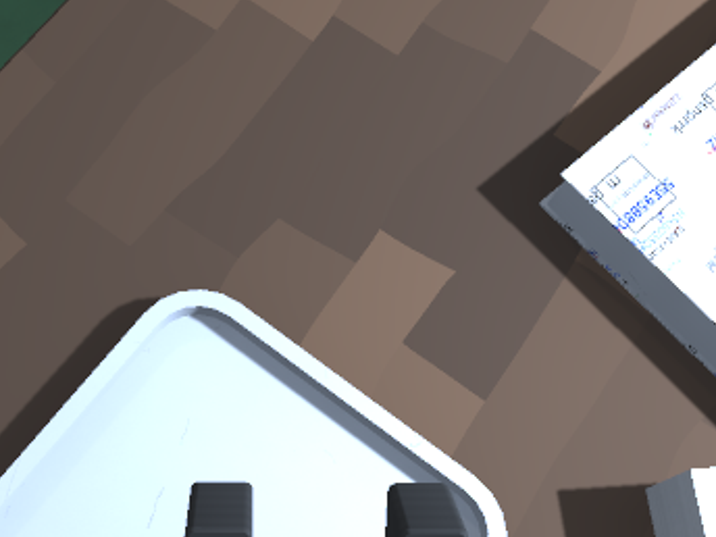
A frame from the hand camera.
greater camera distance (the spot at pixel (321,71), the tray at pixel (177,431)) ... spot at pixel (321,71)
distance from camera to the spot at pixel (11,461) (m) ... 0.29
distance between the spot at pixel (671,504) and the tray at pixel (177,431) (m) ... 0.15
